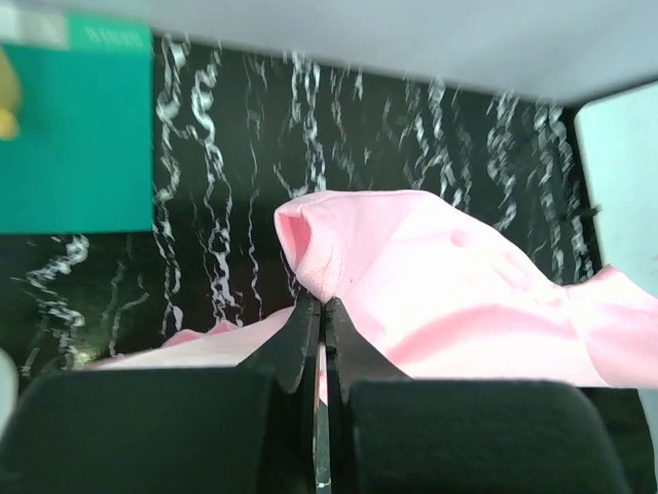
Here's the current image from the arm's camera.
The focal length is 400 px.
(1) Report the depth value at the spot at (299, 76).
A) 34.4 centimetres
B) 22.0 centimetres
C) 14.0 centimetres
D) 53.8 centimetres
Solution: D
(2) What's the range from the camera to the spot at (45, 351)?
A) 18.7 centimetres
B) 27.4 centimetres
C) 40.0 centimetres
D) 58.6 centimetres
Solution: C
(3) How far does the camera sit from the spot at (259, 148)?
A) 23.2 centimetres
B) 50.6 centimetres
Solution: B
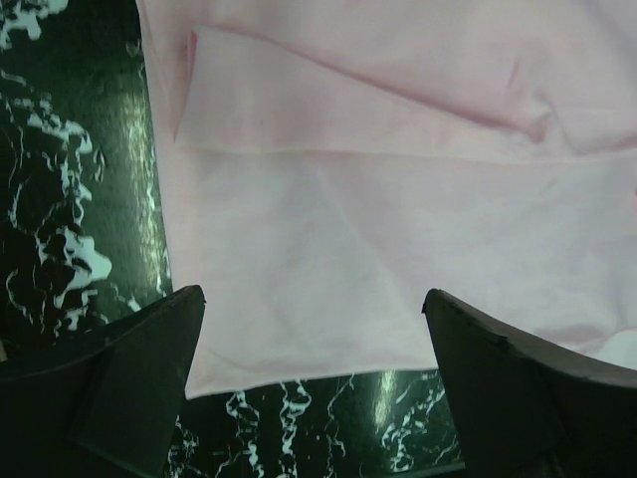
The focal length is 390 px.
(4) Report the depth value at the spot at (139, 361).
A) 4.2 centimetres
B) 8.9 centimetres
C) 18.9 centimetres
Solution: B
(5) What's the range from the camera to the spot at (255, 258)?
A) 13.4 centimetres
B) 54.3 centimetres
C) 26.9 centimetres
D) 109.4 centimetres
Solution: C
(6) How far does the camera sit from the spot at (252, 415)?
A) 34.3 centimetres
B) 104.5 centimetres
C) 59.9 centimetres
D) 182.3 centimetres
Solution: A
